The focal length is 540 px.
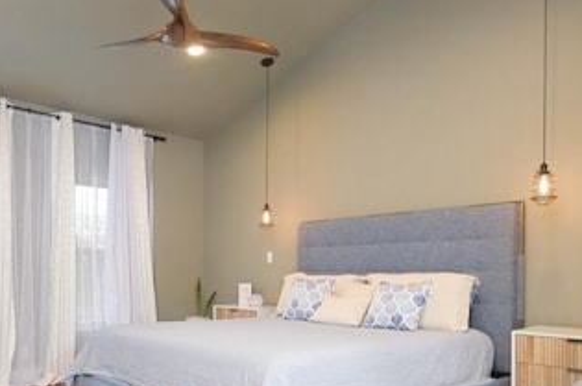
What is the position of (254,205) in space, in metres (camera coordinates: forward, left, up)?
(5.97, 0.41, -0.17)

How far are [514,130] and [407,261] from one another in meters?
1.24

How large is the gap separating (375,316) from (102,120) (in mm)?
3661

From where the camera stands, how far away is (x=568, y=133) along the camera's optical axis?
386cm

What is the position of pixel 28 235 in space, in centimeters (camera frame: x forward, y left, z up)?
(502, 247, -42)

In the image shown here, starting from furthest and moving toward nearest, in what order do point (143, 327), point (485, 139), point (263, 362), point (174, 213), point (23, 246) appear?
point (174, 213)
point (23, 246)
point (485, 139)
point (143, 327)
point (263, 362)

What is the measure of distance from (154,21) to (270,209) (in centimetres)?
214

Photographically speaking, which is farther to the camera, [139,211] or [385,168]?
[139,211]

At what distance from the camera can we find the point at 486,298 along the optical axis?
3.88 metres

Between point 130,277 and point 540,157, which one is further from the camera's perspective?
point 130,277

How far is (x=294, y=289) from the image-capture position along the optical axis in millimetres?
4389

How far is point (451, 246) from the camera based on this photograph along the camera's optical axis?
415 centimetres

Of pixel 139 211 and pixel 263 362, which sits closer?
pixel 263 362

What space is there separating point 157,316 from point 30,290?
1.47 metres

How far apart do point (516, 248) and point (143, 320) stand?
380cm

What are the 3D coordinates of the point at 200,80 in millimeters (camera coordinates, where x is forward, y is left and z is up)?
(5559, 904, 1080)

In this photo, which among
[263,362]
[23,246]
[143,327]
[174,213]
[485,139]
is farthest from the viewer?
[174,213]

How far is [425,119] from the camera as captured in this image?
4.59 meters

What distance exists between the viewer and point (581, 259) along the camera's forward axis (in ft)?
12.1

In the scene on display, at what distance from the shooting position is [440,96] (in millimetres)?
4524

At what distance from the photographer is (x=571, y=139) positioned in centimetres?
384

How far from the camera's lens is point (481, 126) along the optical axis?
425cm

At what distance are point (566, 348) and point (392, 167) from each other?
207 centimetres
